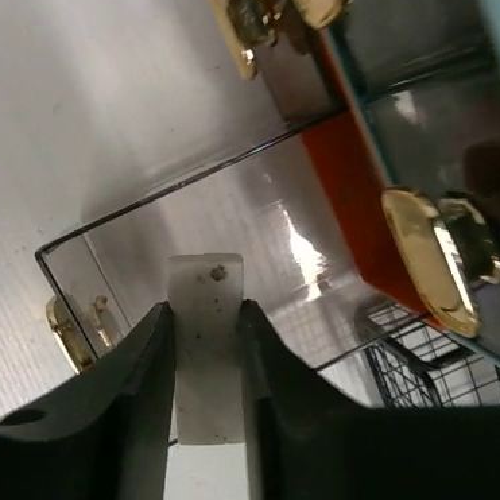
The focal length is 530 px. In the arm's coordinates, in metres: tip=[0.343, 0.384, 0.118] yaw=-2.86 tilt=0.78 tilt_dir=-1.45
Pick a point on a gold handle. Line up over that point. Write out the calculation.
Gold handle: pixel (244, 18)
Where the gripper would land: (209, 313)
Offset right in the image ≈ 0.018 m
Offset up in the image ≈ 0.091 m
Image right, in the arm's axes = (cos(yaw), sin(yaw)) = (cos(-2.86), sin(-2.86)) = (-0.961, -0.278)
Image up, in the arm's axes = (-sin(yaw), cos(yaw)) = (0.278, -0.961)
Move = offset right × image right + offset up × image up = 0.018 × (-0.961, -0.278) + 0.091 × (0.278, -0.961) = (0.008, -0.092) m
New position = tip + move = (0.343, 0.384) + (0.008, -0.092) = (0.351, 0.292) m
Length of the move = √(0.008² + (-0.092)²) = 0.092 m
Lined up already (within 0.02 m)? 0.092 ≥ 0.02, so no
